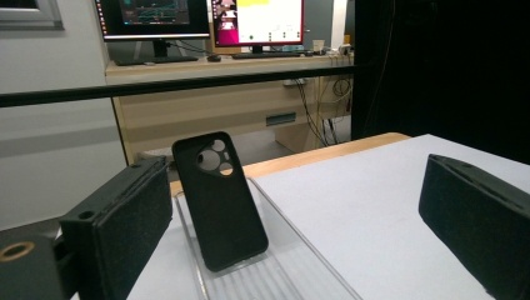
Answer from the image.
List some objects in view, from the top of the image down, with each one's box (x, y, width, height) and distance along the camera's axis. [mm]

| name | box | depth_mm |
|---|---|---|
| computer monitor | [210, 0, 94, 52] | 1789 |
| computer monitor | [95, 0, 115, 56] | 1588 |
| black keyboard | [231, 51, 69, 9] | 1738 |
| black keyboard | [115, 56, 84, 10] | 1605 |
| wooden desk | [106, 56, 246, 108] | 1416 |
| black phone case | [172, 132, 97, 139] | 327 |
| wooden desk | [170, 132, 239, 63] | 625 |
| clear plastic tray | [175, 179, 186, 121] | 310 |

